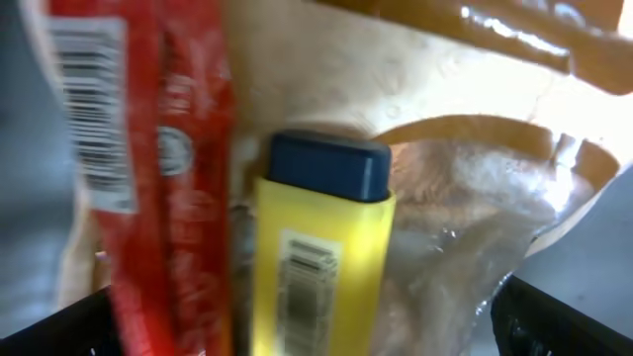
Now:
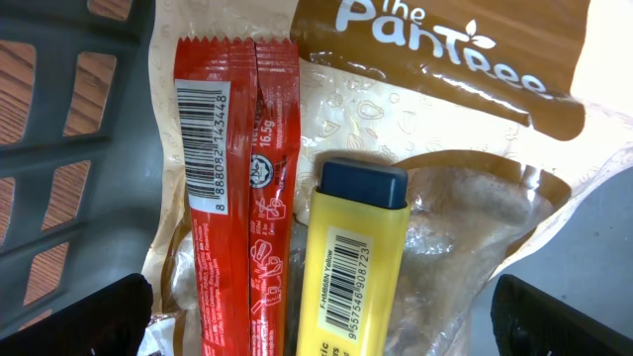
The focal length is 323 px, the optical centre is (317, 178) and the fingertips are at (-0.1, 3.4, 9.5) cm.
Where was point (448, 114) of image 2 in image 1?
[448, 60]
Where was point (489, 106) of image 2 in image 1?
[509, 45]
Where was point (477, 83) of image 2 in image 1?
[492, 9]
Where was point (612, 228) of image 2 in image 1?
out of view
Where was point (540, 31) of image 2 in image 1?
out of view
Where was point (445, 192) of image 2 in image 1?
[442, 173]
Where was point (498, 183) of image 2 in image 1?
[518, 161]
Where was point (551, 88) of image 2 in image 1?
[595, 21]
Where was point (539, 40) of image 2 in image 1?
out of view
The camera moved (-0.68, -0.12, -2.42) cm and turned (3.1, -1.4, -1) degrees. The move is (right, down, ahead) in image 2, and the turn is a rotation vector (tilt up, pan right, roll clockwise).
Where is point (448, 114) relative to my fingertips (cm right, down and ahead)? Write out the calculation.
Match in image 1: (448, 60)
Lens distortion: small
Corrected for the turn = (448, 60) rotated by (-3.1, 1.4, 1) degrees = (457, 81)
Disparity in y = 81 - 114 = -33 px
Pixels from centre = 81 - 178 = -97 px
Depth = (focal length * move down - pixels from centre * move ahead) / disparity = (323 * (-0.12) - (-97) * (-2.42)) / (-33) = (-38.76 - 234.74) / (-33) = -273.5 / (-33) = 8.3 cm
Right of the camera = (x - centre x) * depth / focal length = (448 - 317) * 8.3 / 323 = 3.4 cm
Down from the camera = (y - centre y) * depth / focal length = (114 - 178) * 8.3 / 323 = -1.6 cm
Offset = (right, down, depth) - fingertips = (3.4, -1.6, 8.3) - (-0.1, 3.4, 9.5) = (3.5, -5.0, -1.2) cm
Between the fingers? no
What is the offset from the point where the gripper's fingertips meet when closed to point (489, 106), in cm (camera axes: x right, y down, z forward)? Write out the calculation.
Match in image 1: (509, 45)
Lens distortion: small
Corrected for the turn = (509, 45) rotated by (-3.1, 1.4, 1) degrees = (518, 67)
Disparity in y = 67 - 106 = -39 px
Pixels from centre = 67 - 178 = -111 px
Depth = (focal length * move down - pixels from centre * move ahead) / disparity = (323 * (-0.12) - (-111) * (-2.42)) / (-39) = (-38.76 - 268.62) / (-39) = -307.38 / (-39) = 7.9 cm
Right of the camera = (x - centre x) * depth / focal length = (489 - 317) * 7.9 / 323 = 4.2 cm
Down from the camera = (y - centre y) * depth / focal length = (106 - 178) * 7.9 / 323 = -1.8 cm
Offset = (right, down, depth) - fingertips = (4.2, -1.8, 7.9) - (-0.1, 3.4, 9.5) = (4.3, -5.2, -1.6) cm
Between the fingers? no
